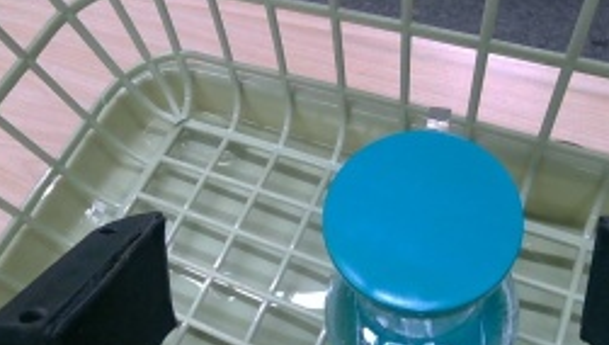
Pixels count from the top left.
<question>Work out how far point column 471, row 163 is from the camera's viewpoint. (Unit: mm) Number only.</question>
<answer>117</answer>
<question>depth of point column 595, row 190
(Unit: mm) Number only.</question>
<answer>217</answer>
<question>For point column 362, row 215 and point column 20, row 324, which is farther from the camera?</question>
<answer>point column 362, row 215</answer>
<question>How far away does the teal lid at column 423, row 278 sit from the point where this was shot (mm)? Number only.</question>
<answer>105</answer>
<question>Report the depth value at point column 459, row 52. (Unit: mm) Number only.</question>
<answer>321</answer>
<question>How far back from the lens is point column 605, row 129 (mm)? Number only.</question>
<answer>278</answer>
